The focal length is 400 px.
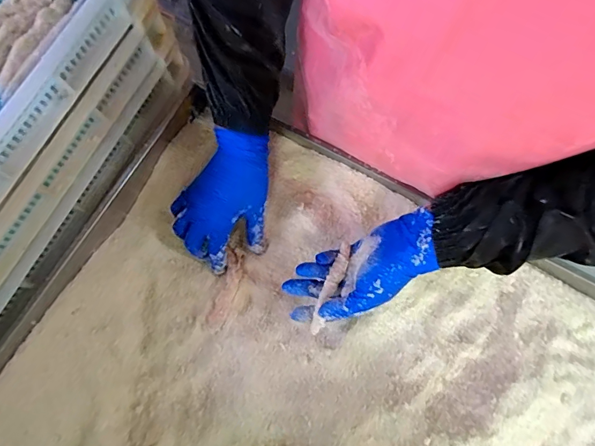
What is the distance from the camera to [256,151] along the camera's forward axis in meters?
0.458

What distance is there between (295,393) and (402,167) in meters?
0.280

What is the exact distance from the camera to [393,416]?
433 millimetres

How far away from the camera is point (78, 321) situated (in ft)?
1.599

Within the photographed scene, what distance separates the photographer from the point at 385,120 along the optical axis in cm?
31.1

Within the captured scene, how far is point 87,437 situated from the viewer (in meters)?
0.479

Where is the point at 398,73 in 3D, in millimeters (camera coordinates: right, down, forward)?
(62, -91, 241)

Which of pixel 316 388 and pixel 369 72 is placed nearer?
pixel 369 72

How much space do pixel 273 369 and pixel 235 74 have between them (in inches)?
12.87

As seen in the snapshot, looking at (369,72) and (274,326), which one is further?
(274,326)

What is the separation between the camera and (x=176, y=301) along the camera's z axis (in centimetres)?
50.7

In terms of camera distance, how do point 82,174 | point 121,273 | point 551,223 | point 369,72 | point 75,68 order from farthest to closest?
point 121,273
point 82,174
point 75,68
point 551,223
point 369,72

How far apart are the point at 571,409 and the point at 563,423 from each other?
0.020m

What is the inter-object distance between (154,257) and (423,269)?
32.9cm

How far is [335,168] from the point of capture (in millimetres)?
507

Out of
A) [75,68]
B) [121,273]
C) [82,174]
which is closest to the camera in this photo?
[75,68]

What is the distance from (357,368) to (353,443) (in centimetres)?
7.8

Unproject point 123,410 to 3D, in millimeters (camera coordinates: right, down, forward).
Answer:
(-206, 225, 493)

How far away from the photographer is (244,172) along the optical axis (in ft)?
1.507

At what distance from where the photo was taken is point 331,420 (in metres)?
0.435

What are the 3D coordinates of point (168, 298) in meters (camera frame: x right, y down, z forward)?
(-0.158, 0.094, 0.508)

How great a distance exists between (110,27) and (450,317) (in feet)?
1.618

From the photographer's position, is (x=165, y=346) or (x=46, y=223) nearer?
(x=46, y=223)
